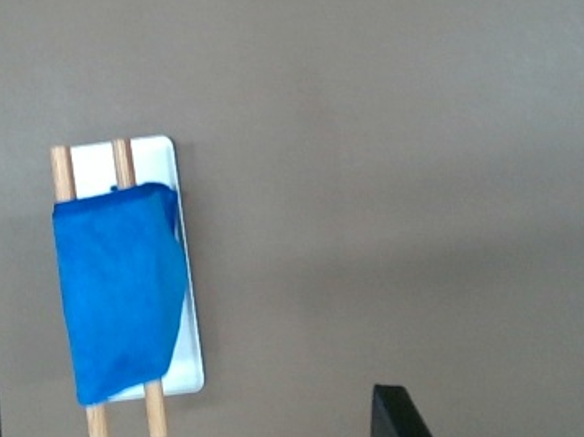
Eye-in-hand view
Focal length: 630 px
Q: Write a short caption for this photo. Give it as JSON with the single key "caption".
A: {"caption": "Blue fabric and two wooden rods lying over a white tray on a grey-brown surface"}
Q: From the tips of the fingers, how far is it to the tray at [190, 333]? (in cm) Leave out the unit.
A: 43.5
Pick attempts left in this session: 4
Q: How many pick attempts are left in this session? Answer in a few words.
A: 4 pick attempts
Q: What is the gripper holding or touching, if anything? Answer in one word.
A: Nothing
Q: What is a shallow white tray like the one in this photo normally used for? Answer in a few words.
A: Holding or carrying things
